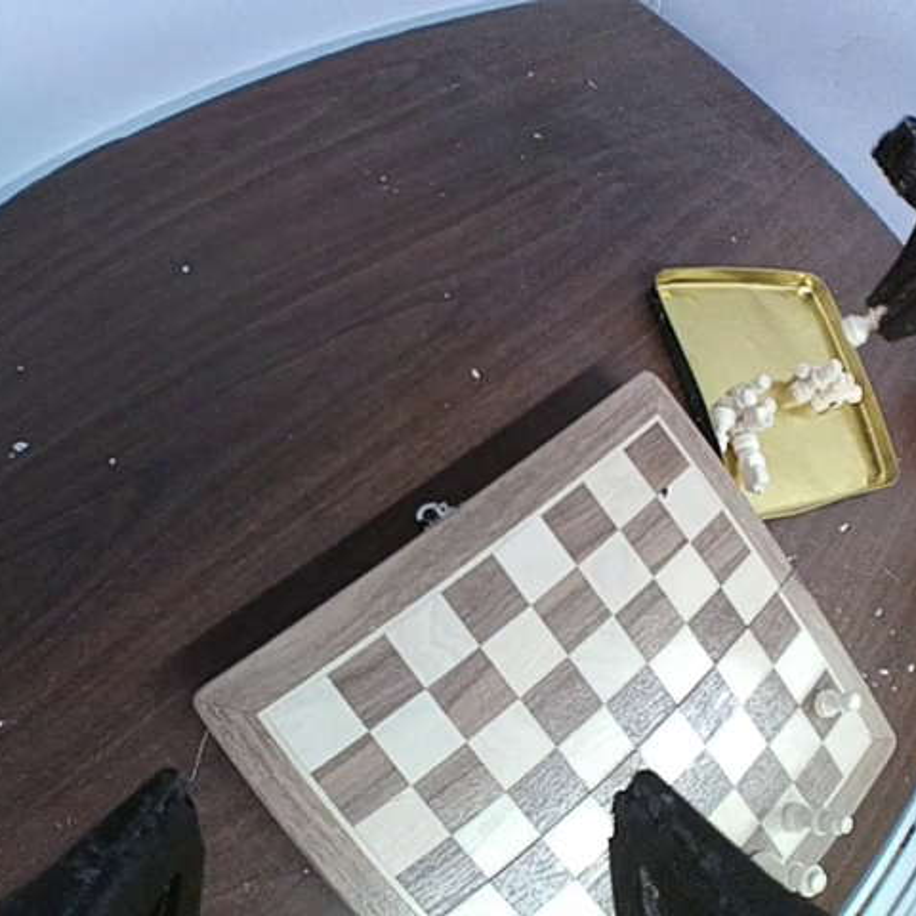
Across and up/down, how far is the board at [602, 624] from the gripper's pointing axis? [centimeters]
It's 9.2 cm to the right and 9.5 cm down in the gripper's frame.
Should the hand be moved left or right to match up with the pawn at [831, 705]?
The answer is right.
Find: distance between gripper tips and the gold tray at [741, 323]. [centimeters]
Something like 42.2 cm.
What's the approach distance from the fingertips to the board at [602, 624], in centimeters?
17.1 cm ahead.
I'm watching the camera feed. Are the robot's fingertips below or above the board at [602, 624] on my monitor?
In the frame, the robot's fingertips are below the board at [602, 624].
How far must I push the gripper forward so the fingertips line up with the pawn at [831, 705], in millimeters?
Approx. 150 mm.
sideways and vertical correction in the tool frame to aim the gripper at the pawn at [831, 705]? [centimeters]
To line the gripper up with the pawn at [831, 705] in its own frame, it should move 23.7 cm to the right and 14.7 cm down.
